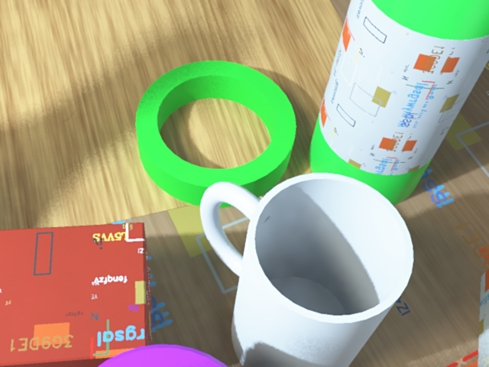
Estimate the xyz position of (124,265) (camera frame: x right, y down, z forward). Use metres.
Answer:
(-0.056, 0.038, 0.299)

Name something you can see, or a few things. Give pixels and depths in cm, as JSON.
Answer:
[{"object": "mug", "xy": [312, 265], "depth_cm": 36.1}]

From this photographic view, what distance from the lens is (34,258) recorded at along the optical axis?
297 mm

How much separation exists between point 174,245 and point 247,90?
120 millimetres

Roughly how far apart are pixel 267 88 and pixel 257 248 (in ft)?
0.486

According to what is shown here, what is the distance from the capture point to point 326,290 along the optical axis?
0.374 meters

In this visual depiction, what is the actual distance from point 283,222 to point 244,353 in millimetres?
75

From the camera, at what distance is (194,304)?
1.204 feet

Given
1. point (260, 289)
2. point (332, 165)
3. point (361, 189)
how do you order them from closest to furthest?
point (260, 289)
point (361, 189)
point (332, 165)

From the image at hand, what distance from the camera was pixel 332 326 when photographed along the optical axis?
25.4cm

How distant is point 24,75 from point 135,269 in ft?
0.706

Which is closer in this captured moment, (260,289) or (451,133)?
(260,289)

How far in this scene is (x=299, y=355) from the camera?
289 mm

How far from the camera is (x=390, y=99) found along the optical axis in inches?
12.75

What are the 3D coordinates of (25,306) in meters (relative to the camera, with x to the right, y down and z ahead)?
(-0.098, 0.055, 0.284)

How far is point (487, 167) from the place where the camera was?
436 millimetres

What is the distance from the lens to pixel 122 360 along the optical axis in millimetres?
248

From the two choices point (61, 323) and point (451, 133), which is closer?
point (61, 323)
